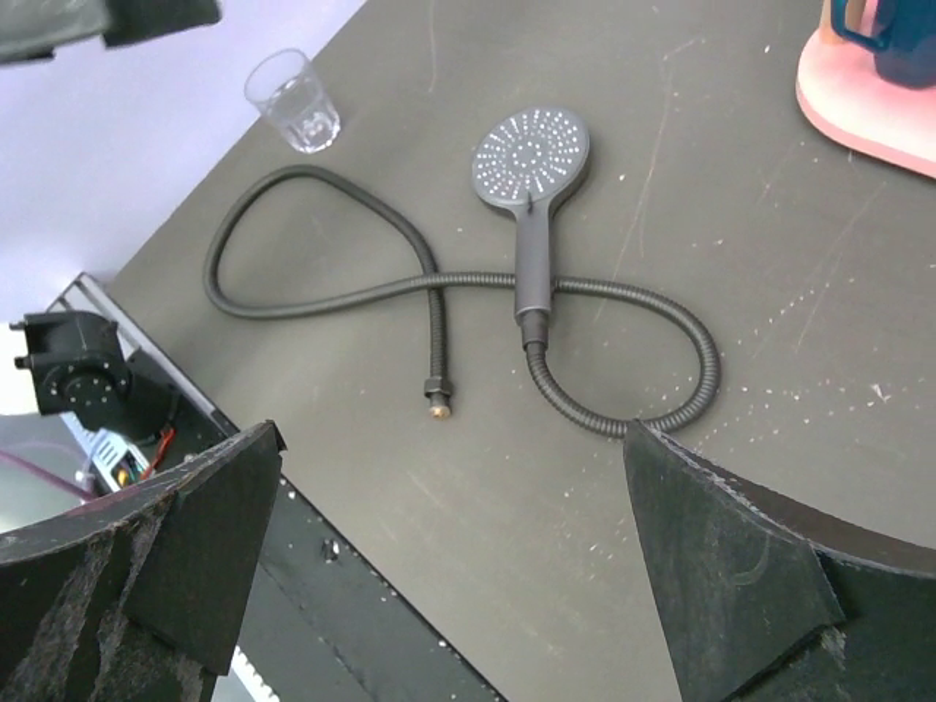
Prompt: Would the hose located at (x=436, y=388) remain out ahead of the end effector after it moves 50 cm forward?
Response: No

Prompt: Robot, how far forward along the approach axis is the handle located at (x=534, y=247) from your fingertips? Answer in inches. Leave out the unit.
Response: 12.4

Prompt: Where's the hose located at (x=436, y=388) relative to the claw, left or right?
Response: left

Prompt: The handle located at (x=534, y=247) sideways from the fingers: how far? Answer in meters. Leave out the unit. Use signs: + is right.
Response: +0.063

